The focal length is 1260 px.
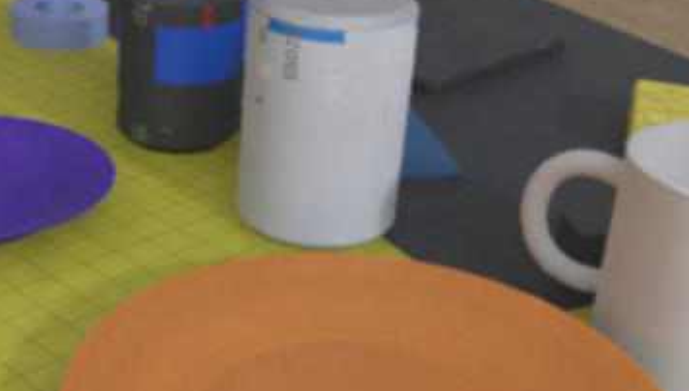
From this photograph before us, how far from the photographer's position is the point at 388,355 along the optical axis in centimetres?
49.4

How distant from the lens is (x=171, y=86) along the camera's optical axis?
0.633m

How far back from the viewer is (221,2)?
2.047ft

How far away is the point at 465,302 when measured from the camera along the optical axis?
515 mm

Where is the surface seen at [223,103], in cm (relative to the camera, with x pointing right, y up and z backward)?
(-6.2, 4.8, -65.0)

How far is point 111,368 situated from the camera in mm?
446

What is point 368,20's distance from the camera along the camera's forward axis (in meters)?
0.529

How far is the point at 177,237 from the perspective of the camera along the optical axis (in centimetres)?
57.4

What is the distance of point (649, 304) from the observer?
1.575ft

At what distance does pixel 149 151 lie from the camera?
65.6 cm
